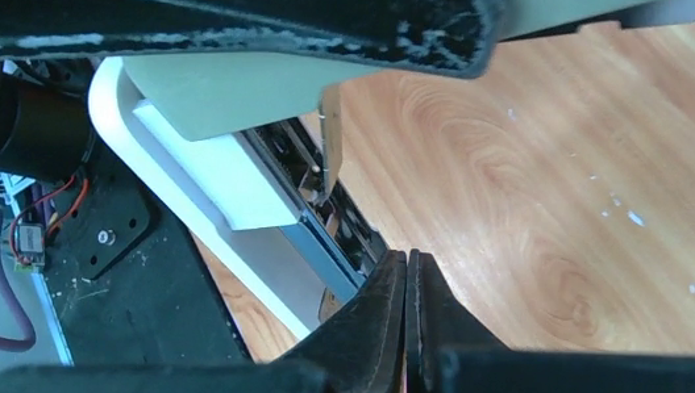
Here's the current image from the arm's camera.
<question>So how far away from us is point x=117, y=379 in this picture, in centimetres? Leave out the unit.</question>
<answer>3.5</answer>
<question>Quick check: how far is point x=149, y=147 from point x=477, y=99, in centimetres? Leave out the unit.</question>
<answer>21.5</answer>
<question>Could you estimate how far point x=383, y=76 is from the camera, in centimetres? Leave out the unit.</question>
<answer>32.4</answer>
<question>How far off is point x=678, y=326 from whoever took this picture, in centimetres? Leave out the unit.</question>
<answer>22.9</answer>
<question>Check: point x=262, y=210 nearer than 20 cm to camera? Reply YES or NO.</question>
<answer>YES</answer>
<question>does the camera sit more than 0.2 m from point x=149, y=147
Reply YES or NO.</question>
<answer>NO</answer>
